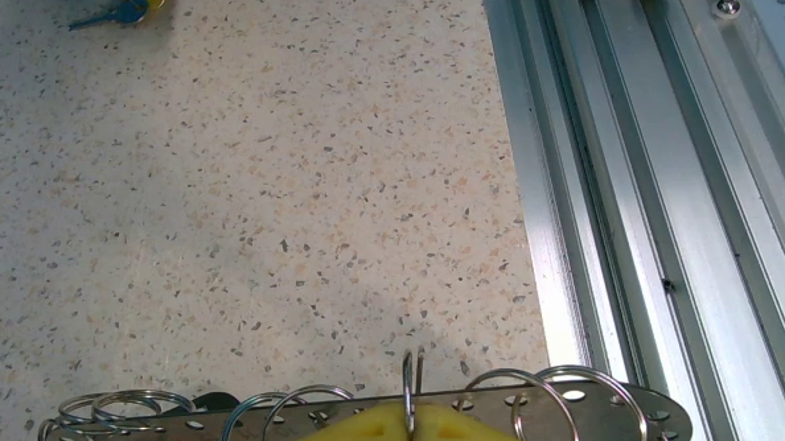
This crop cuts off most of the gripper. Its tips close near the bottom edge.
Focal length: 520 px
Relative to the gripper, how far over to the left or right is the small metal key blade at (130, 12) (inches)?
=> left by 6
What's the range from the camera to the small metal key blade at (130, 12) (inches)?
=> 10
